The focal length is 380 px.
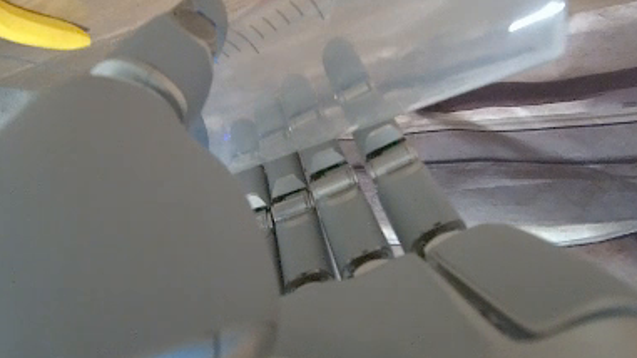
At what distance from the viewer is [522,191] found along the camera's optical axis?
575 mm

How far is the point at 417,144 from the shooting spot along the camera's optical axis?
63.4 cm

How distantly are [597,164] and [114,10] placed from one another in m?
0.67

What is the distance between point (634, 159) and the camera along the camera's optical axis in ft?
1.82

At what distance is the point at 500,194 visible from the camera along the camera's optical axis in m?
0.58

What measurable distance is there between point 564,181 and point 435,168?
171 millimetres

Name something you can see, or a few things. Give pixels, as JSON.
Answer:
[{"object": "syringe barrel", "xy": [390, 37]}]

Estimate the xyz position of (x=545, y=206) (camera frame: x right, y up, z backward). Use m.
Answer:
(0.317, -0.037, -0.562)

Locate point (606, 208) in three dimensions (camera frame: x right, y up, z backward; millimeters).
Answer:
(384, -38, -546)

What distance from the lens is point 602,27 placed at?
22.41 inches

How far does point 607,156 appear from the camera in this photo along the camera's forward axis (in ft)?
1.86

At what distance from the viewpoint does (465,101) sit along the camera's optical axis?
622mm

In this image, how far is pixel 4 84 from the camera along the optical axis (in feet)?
2.37

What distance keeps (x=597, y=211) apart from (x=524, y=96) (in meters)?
0.18

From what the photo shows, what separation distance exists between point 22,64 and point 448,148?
0.74 meters
